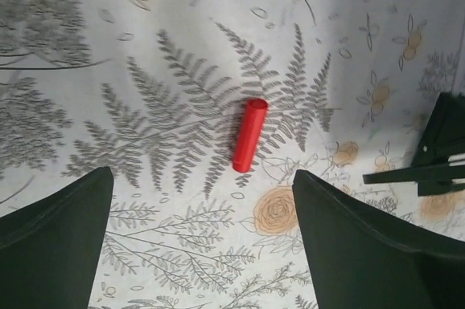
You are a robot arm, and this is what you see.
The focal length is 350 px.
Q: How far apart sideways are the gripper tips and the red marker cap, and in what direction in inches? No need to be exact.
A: 1 inch to the right
